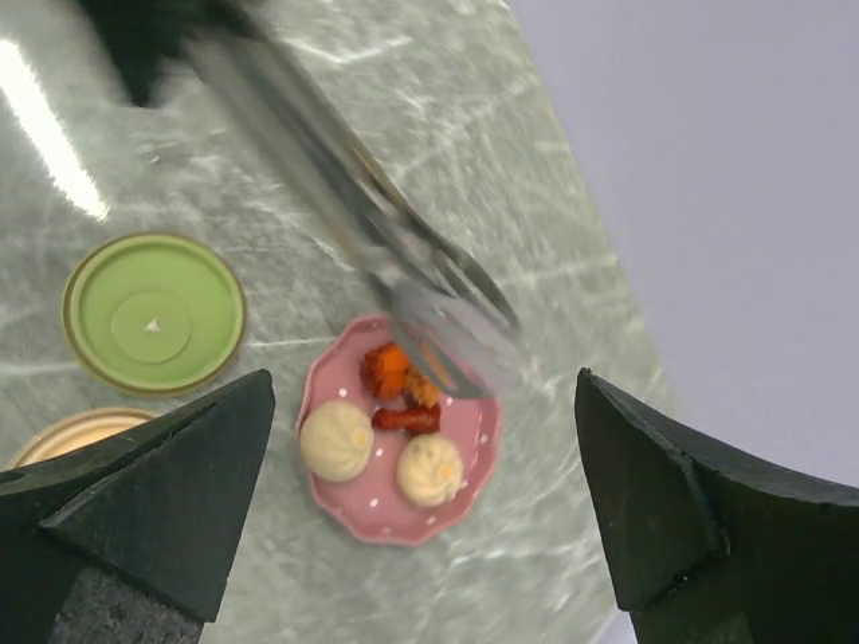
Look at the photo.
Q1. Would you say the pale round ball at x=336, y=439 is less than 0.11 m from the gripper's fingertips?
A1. no

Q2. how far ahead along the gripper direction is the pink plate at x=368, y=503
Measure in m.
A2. That'd be 0.08 m.

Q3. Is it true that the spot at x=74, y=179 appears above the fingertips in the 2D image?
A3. Yes.

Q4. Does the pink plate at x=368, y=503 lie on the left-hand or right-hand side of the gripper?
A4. Should be left.

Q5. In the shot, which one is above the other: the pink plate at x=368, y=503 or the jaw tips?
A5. The jaw tips appear above the pink plate at x=368, y=503 in the shot.

